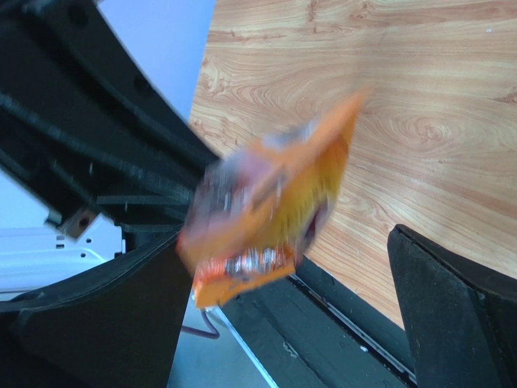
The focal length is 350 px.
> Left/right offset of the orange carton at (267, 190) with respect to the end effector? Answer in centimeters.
0.8 to the left
